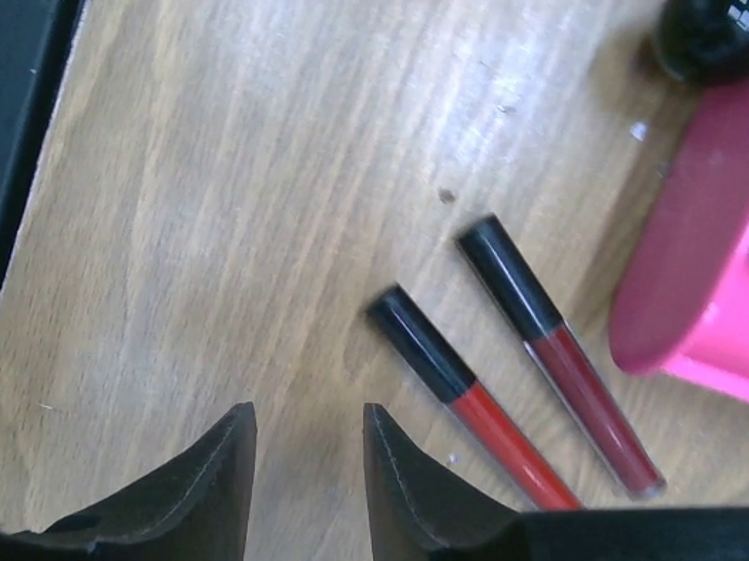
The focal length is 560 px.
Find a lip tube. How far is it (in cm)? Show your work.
Pixel: (499, 264)
Opposite edges: (544, 373), (581, 348)
Size in the image = √((581 − 544)² + (373 − 348)²) = 45 px
Actual size ≈ 1.3 cm
Distance = focal length × actual size / size in the image = 560 × 1.3 / 45 = 16.2 cm
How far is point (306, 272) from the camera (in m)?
0.17
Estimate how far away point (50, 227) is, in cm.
17.2
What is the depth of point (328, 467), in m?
0.18
